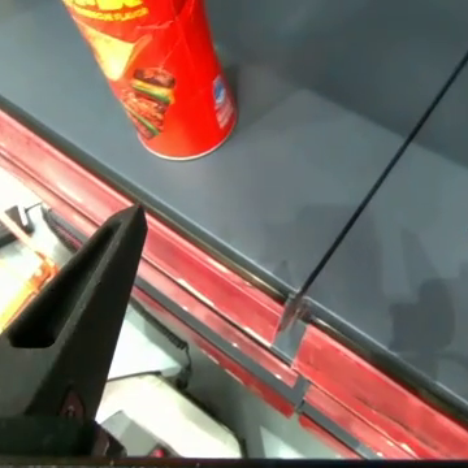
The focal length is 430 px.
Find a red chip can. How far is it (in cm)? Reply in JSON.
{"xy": [146, 34], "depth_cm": 18.6}
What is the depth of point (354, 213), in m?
0.251
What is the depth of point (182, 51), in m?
0.202
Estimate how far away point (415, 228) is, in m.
0.242
